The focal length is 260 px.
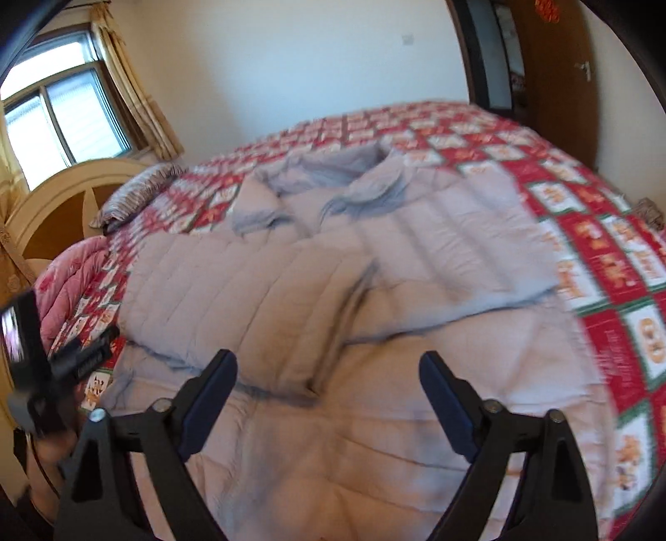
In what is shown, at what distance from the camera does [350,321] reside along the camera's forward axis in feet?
0.597

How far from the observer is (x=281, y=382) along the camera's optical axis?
15.3 centimetres

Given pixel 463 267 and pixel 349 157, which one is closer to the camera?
pixel 463 267

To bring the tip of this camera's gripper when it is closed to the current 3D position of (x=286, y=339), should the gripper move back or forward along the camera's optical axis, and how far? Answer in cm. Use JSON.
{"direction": "forward", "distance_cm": 3.8}

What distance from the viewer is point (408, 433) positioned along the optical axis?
0.405 feet

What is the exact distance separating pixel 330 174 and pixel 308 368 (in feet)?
1.051

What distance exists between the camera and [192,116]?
1.576 m

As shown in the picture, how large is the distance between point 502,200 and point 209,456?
1.109 ft

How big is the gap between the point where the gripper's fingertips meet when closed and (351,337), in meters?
0.049

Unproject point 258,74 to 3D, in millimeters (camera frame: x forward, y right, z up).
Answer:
(1423, -511, 1610)

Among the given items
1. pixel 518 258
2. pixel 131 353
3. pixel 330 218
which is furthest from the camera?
pixel 330 218

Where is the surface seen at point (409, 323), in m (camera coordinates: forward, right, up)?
(0.169, 0.058, -0.028)

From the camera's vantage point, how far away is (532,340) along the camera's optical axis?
125 mm

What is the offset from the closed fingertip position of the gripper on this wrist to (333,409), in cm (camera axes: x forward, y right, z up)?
(1.5, 0.4, -4.1)

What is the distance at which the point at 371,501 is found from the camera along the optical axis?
9.9 centimetres

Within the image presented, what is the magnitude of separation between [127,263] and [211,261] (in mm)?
529

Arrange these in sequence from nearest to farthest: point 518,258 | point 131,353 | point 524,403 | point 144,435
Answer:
point 144,435 → point 524,403 → point 518,258 → point 131,353

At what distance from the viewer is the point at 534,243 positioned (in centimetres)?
16.5

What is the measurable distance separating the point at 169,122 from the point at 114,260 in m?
1.704

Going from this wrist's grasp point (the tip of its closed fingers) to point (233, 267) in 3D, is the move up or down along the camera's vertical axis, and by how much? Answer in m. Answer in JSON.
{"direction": "up", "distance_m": 0.051}

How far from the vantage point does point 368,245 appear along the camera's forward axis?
24.9 cm

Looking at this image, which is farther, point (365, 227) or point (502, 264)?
point (365, 227)

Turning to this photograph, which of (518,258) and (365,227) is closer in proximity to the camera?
(518,258)

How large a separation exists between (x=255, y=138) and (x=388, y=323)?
83.97 inches

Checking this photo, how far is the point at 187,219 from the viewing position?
0.576 m

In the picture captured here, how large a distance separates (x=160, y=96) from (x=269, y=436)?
2.438 metres

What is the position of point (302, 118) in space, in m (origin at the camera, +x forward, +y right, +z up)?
(1.716, -0.181, 1.310)
